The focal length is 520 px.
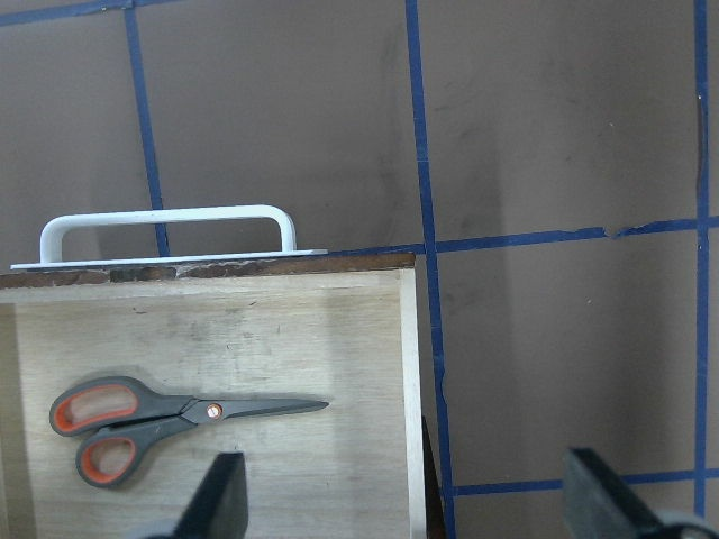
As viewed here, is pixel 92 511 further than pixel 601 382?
No

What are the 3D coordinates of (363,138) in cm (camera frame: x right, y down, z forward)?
(-0.2, -11.3, 45.9)

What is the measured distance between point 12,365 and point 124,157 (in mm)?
198

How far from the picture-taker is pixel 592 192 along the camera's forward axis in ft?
1.502

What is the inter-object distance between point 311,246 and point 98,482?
0.249m

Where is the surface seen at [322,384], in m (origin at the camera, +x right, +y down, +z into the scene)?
(-0.031, 0.085, 0.372)

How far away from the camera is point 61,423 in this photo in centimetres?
37.6

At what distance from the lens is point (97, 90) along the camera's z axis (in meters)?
0.463

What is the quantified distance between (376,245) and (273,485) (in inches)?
8.55

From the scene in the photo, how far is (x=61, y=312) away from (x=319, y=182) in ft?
0.754

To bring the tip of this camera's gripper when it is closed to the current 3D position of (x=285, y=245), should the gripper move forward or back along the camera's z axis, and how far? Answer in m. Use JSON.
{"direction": "forward", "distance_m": 0.173}

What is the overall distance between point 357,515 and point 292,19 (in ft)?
1.324

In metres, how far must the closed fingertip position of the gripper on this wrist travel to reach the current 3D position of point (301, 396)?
0.224

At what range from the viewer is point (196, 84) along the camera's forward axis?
1.505 ft

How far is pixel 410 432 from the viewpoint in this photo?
0.328 m

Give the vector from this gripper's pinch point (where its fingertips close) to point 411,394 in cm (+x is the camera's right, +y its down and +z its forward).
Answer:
(1.8, 2.0, 16.5)

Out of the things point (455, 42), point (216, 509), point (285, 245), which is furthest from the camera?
point (455, 42)

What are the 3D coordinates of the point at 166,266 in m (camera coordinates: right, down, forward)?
(-0.123, 0.000, 0.321)

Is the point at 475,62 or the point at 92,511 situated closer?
the point at 92,511

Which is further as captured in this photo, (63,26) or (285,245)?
(63,26)

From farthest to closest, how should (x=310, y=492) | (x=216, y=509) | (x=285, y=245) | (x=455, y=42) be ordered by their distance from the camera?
(x=455, y=42) → (x=310, y=492) → (x=285, y=245) → (x=216, y=509)

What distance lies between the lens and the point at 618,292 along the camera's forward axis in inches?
18.52

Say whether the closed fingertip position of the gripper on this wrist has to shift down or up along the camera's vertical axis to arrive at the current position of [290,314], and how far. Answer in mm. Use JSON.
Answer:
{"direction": "up", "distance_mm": 25}

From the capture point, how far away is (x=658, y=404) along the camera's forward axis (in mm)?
485

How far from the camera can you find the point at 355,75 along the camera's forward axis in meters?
0.452

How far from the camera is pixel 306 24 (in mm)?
447

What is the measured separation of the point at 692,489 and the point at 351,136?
0.466 meters
